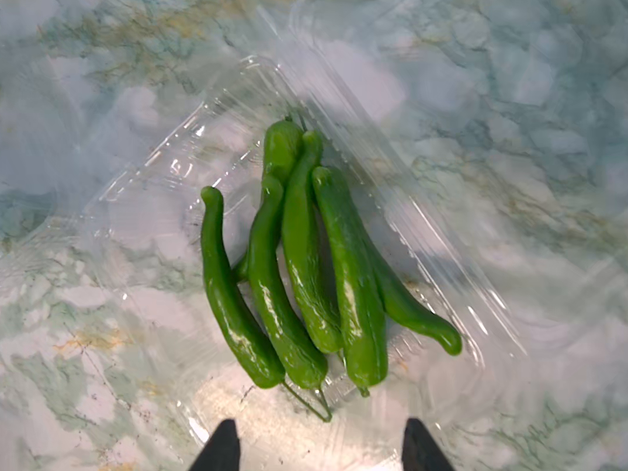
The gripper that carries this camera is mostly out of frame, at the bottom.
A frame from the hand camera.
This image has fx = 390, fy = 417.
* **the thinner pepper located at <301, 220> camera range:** 0.19m
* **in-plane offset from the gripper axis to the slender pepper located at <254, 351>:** left 0.03m; down 0.06m
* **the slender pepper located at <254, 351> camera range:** 0.20m
